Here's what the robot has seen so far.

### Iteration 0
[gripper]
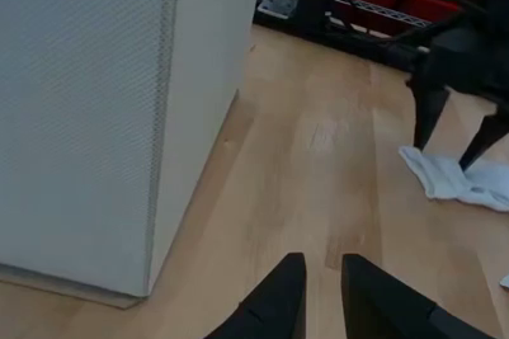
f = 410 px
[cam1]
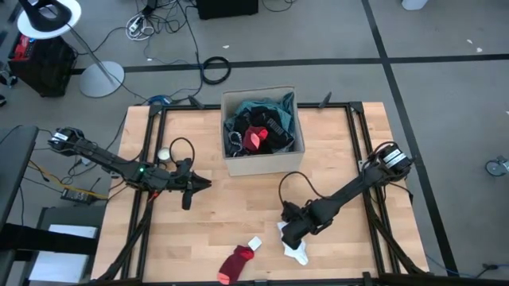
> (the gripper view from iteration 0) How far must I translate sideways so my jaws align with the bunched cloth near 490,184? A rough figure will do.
right: 0.20 meters

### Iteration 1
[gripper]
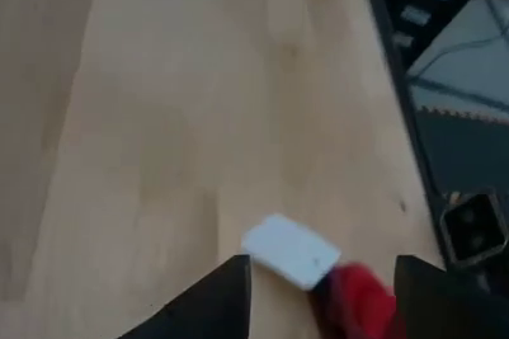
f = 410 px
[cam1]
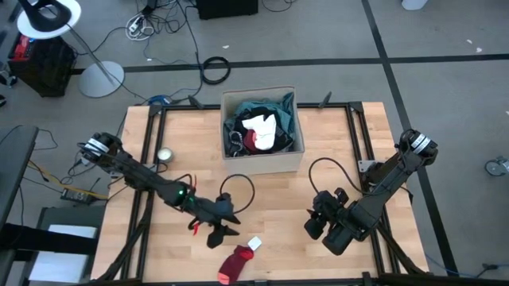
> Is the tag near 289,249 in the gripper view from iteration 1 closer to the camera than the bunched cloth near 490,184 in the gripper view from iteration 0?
yes
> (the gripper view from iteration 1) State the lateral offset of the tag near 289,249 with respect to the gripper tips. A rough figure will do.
left: 0.01 meters
